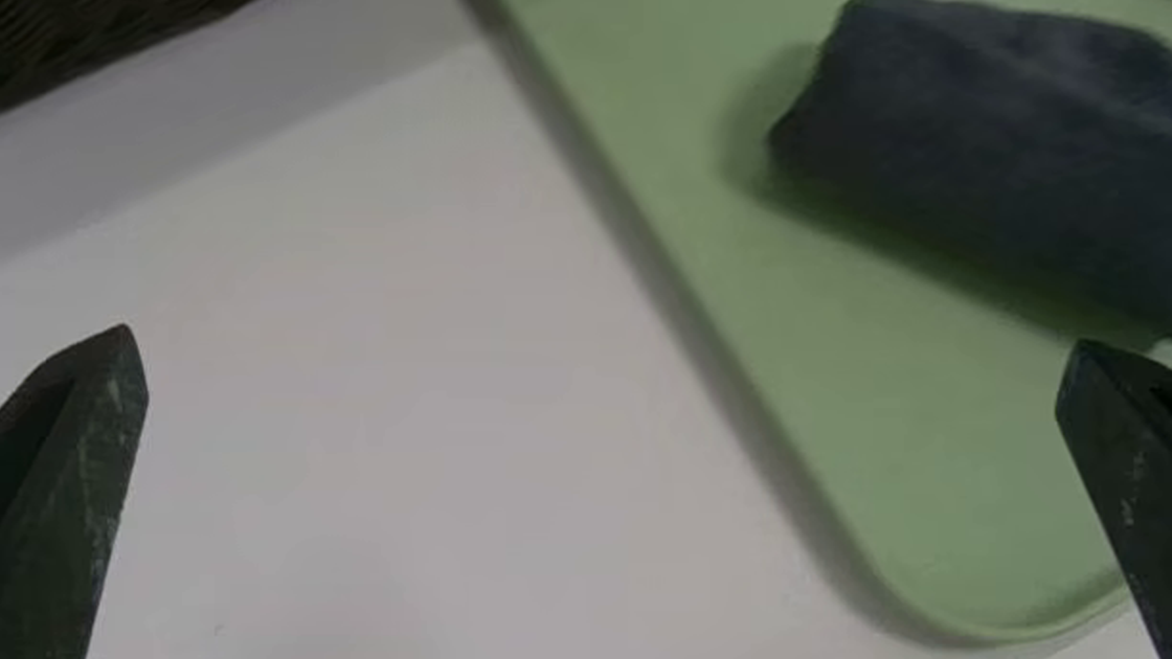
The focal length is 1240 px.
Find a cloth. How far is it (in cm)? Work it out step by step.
Position in the image: (1033, 150)
Edge pixels: (981, 269), (1092, 20)
Span in the image = sqrt((1092 - 981)**2 + (269 - 20)**2) = 273 px
Actual span ~ 6.5 cm
Depth = focal length * actual span / span in the image = 1240 * 6.5 / 273 = 29.5 cm
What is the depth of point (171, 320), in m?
0.341
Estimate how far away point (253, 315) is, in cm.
34.0
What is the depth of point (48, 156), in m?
0.364
